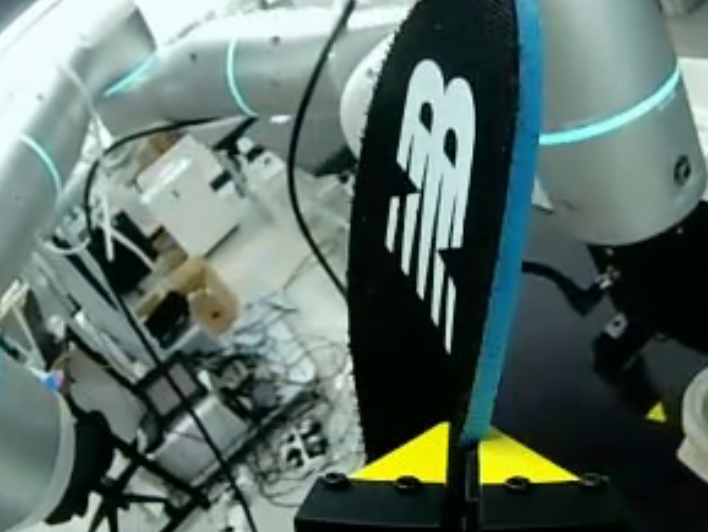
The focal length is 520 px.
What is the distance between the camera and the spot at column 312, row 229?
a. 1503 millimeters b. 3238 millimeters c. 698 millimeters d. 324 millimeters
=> b
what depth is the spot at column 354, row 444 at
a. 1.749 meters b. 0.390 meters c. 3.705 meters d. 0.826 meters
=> a
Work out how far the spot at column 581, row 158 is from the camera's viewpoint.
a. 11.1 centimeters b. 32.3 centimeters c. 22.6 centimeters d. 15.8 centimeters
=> c
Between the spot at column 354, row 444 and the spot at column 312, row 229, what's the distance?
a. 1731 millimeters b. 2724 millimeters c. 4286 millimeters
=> a
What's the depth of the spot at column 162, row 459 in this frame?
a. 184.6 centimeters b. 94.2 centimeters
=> a
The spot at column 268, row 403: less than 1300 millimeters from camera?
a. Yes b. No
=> b
